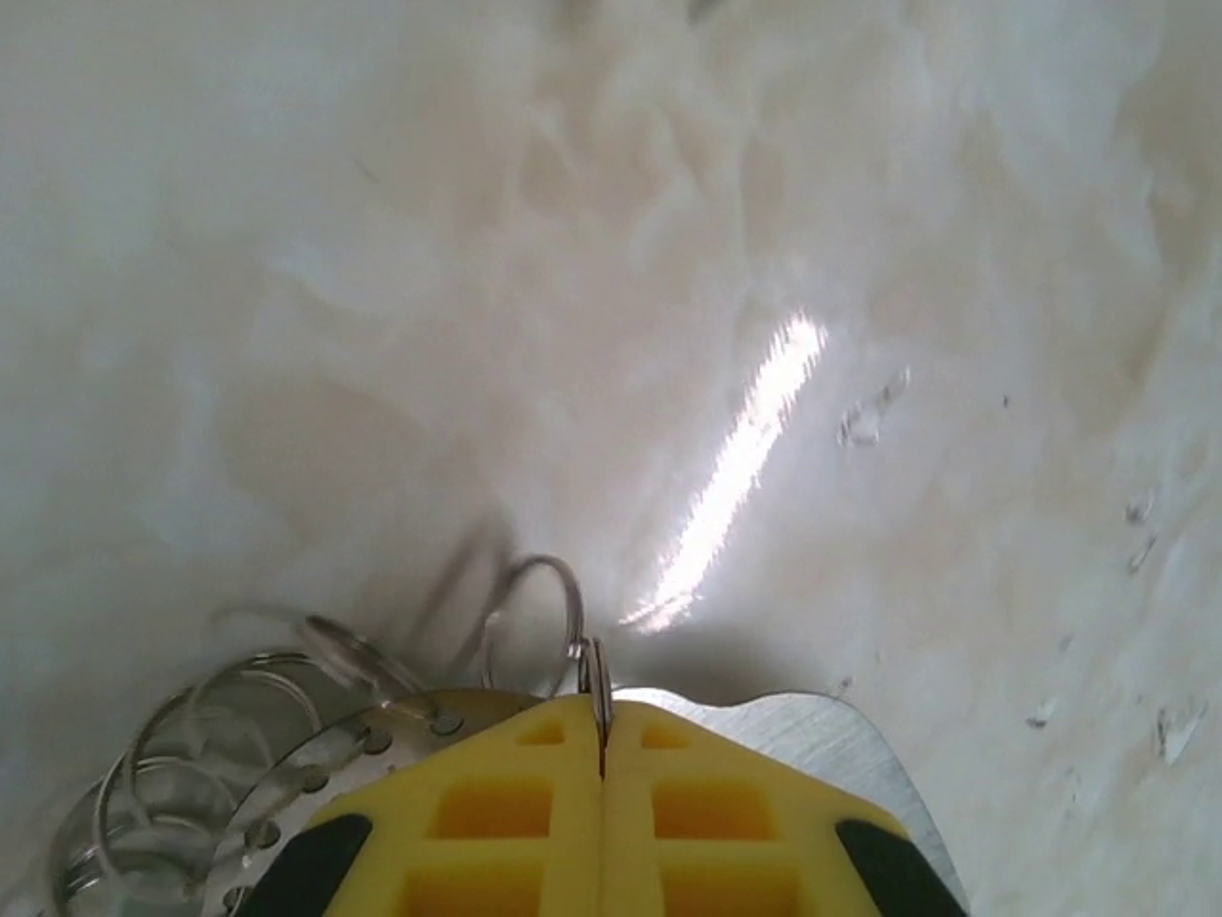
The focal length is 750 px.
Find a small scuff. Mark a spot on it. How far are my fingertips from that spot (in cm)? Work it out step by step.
Where the fingertips would meet: pixel (604, 739), depth ≈ 9.4 cm
Small scuff: pixel (1177, 725), depth ≈ 16.7 cm
Forward = object depth - fingertip depth = 16.7 - 9.4 = 7.3 cm
Right of the fingertips ≈ 13.0 cm
Down from the fingertips ≈ 2.4 cm
Distance = √(forward² + right² + down²) = √(7.3² + 13.0² + 2.4²) = 15.1 cm
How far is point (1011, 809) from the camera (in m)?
0.155
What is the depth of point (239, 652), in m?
0.102
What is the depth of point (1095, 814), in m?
0.163
